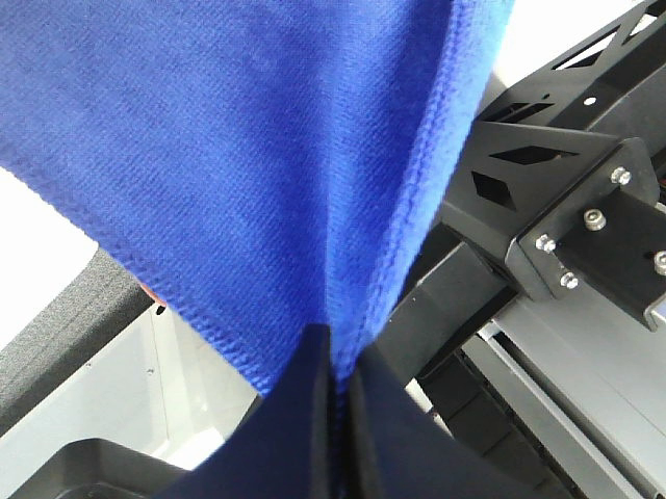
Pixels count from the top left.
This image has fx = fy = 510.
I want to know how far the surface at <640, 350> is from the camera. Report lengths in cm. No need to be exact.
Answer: 34 cm
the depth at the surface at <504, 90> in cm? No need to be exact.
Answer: 47 cm
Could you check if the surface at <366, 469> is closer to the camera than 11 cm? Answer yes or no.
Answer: Yes
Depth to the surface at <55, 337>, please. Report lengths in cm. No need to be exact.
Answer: 114 cm
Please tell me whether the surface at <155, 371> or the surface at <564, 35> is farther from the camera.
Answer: The surface at <155, 371>
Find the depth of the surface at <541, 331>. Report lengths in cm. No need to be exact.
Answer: 39 cm
